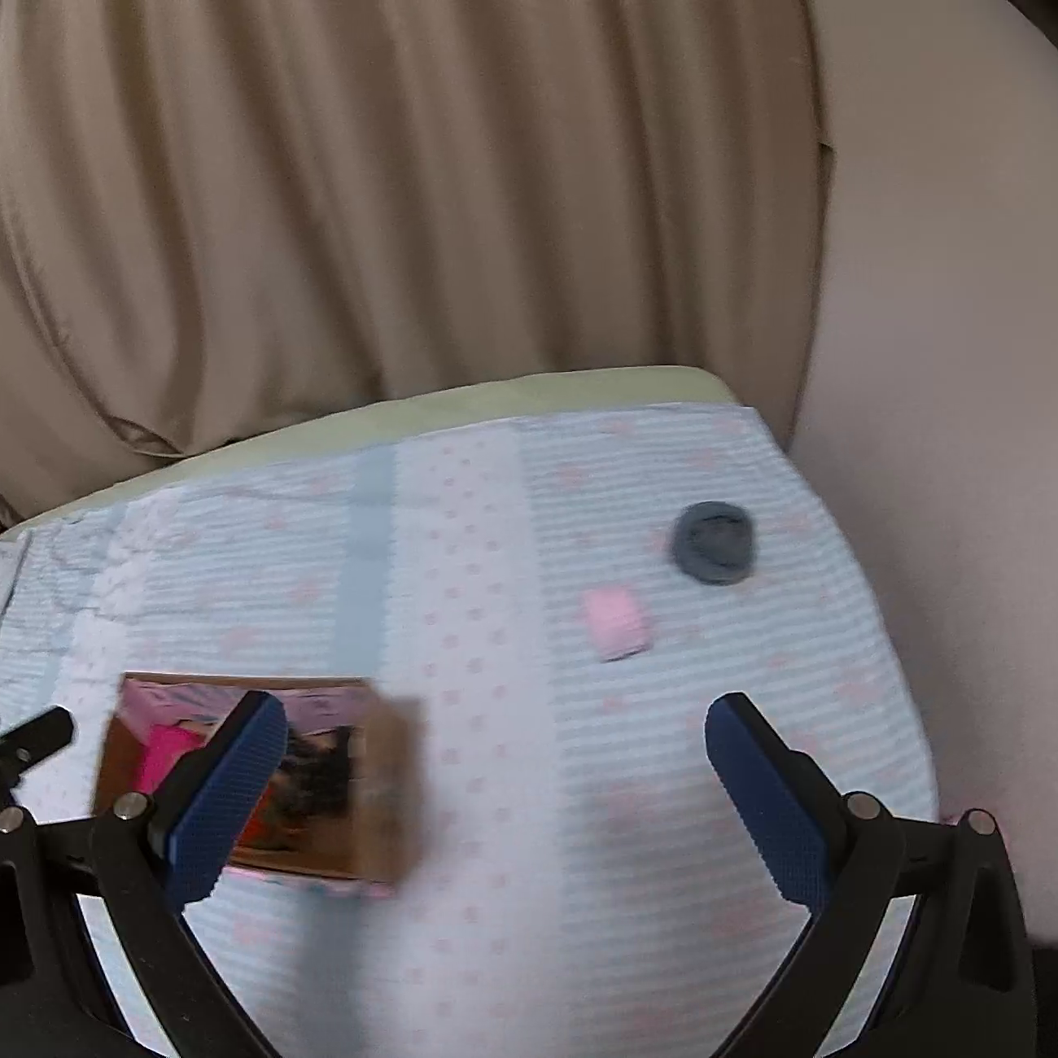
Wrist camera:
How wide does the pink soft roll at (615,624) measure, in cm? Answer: 5.5
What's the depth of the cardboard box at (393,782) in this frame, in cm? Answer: 41.0
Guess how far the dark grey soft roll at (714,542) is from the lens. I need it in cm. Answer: 46.4
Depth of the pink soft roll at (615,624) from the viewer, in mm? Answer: 451
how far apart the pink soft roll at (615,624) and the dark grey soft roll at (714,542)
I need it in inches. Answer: 5.2
